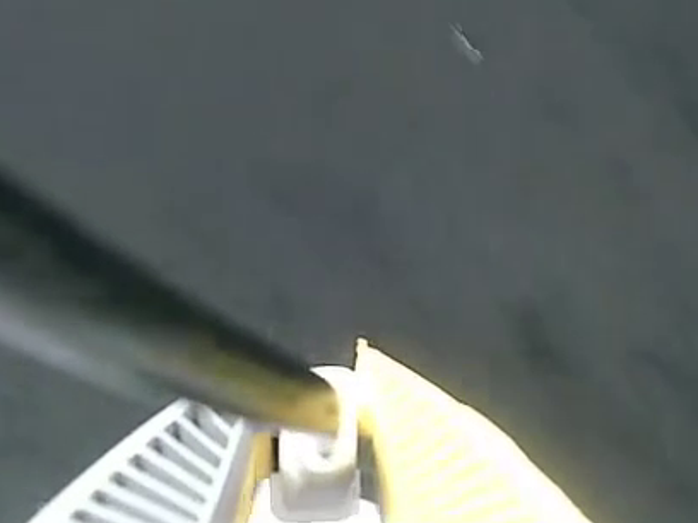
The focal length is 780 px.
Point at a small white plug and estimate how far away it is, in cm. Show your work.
Location: (313, 472)
Edge pixels: (278, 445), (356, 445)
Size in the image = 356 - 278 = 78 px
Actual size ~ 1.2 cm
Distance = focal length * actual size / size in the image = 780 * 1.2 / 78 = 12.0 cm
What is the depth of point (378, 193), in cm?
25.1
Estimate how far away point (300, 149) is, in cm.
26.2
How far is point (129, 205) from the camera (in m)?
0.252
